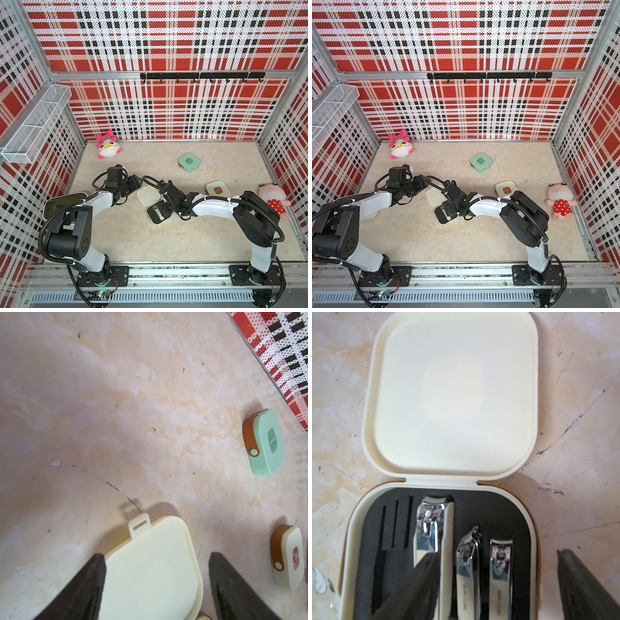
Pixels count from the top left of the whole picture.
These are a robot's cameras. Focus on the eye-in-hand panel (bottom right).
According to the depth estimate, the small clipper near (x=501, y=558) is eleven centimetres from the camera.
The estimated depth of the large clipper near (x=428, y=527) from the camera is twelve centimetres.
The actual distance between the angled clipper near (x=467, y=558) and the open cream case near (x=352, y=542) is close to seven centimetres.
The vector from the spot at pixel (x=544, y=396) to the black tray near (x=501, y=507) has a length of seven centimetres.
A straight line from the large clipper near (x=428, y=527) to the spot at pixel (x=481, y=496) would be three centimetres long.
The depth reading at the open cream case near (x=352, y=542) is thirteen centimetres.
